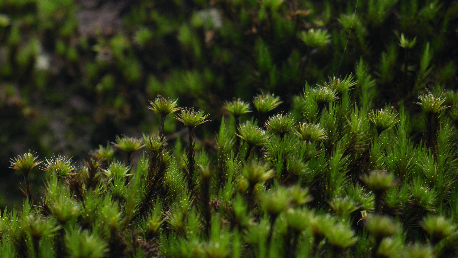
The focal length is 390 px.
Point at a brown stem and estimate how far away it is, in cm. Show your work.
Position in the image: (191, 159)
Endpoints: (190, 194), (191, 126)
Apparent size = √((191 − 190)² + (194 − 126)²) = 68 px
Actual size ≈ 1.9 cm
Distance = focal length × actual size / apparent size = 390 × 1.9 / 68 = 10.9 cm
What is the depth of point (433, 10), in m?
0.14
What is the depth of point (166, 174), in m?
0.11
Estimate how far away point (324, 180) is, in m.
0.10
